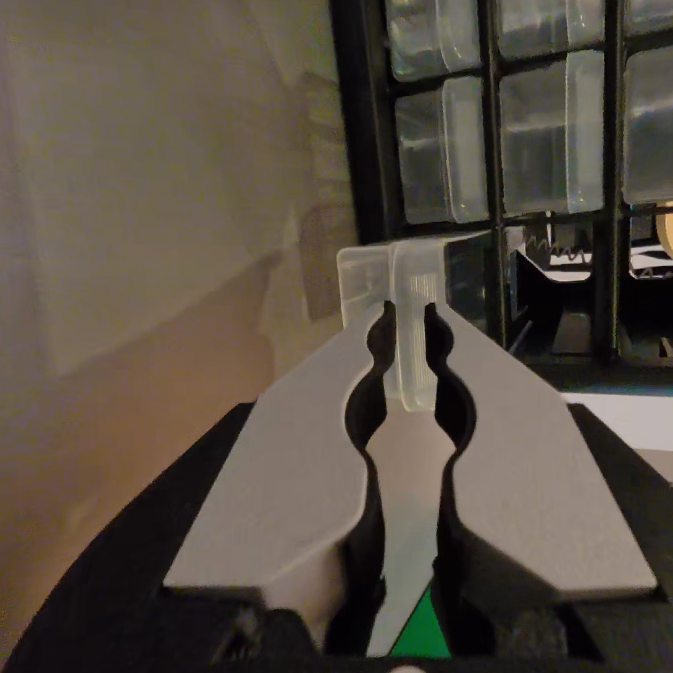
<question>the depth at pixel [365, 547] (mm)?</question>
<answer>about 70mm</answer>
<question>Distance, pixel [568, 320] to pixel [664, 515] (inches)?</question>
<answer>about 9.0in</answer>
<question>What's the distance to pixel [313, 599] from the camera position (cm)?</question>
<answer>about 6.8cm</answer>
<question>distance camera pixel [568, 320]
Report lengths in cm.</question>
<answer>about 27.2cm</answer>
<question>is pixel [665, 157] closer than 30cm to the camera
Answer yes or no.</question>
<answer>yes</answer>
